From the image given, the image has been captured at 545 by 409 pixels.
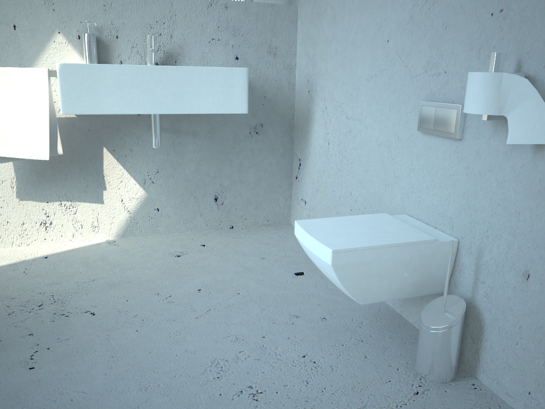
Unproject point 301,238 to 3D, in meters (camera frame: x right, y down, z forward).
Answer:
(0.09, 0.11, 1.50)

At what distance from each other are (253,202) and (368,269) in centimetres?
143

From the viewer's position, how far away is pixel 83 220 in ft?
8.05

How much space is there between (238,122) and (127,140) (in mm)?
592

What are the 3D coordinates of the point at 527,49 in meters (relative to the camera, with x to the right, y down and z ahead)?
(0.63, -0.39, 1.17)

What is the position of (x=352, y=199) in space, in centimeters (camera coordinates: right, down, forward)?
(35, -2, 209)

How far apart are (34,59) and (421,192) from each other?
6.00 feet

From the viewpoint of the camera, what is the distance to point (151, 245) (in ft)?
8.03

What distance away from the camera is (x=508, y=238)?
1.27 m

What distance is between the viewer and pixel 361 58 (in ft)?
6.36

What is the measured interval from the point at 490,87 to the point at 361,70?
33.6 inches

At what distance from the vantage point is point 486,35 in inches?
51.0

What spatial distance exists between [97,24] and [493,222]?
6.37 feet

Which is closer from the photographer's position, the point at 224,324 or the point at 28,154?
the point at 224,324

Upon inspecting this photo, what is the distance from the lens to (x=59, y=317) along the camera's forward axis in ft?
5.62

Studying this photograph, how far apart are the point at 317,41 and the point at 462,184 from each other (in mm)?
1218

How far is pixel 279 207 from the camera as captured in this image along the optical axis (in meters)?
2.80

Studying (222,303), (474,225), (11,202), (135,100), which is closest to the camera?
(474,225)

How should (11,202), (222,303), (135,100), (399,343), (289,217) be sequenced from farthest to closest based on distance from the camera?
(289,217) > (11,202) > (135,100) > (222,303) > (399,343)

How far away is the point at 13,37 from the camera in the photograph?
2144 mm

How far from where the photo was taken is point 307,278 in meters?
2.09

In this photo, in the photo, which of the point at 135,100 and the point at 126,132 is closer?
the point at 135,100

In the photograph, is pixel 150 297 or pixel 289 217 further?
pixel 289 217
